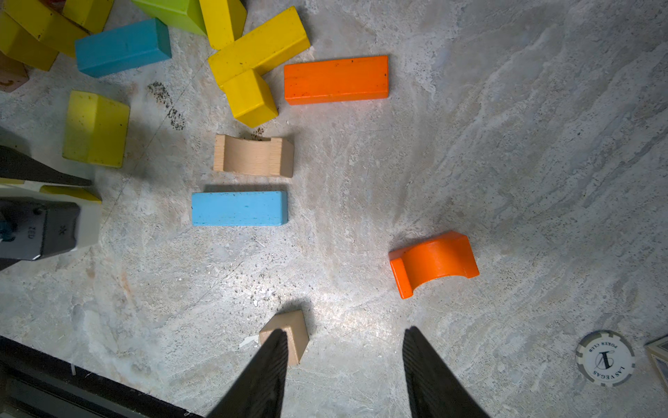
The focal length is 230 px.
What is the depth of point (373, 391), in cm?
21.2
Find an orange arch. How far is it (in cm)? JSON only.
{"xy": [439, 257], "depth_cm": 19.2}
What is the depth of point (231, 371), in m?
0.23
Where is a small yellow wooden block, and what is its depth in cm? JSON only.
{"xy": [247, 89], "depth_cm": 19.3}
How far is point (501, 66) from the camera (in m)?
0.20
